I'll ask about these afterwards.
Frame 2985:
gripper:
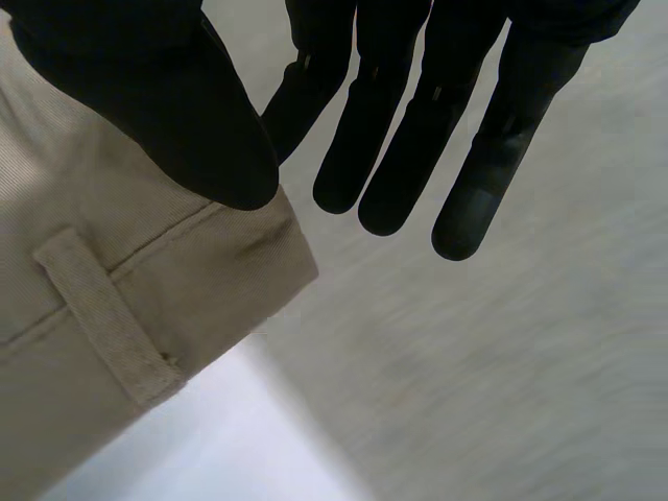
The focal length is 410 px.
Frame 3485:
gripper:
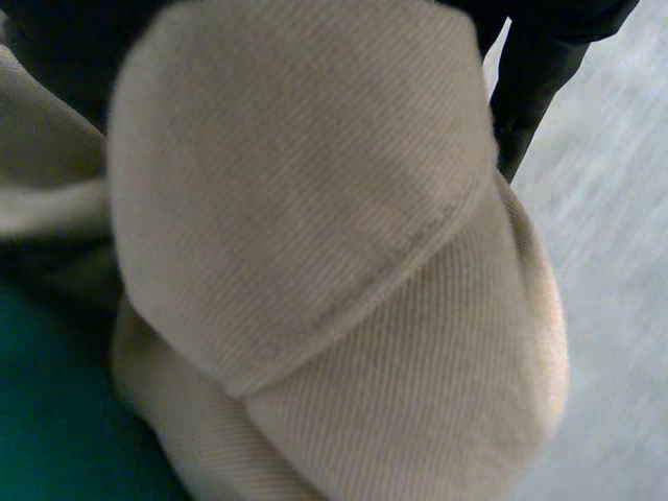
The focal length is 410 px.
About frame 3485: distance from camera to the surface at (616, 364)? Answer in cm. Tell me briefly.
Roughly 48.8 centimetres.
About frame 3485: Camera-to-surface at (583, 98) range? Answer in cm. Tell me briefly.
Estimated at 53.4 centimetres.
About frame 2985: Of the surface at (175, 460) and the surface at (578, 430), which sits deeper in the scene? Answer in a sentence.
The farther one is the surface at (578, 430).
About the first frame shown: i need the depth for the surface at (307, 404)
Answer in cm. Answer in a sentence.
The surface at (307, 404) sits about 58.9 centimetres away.
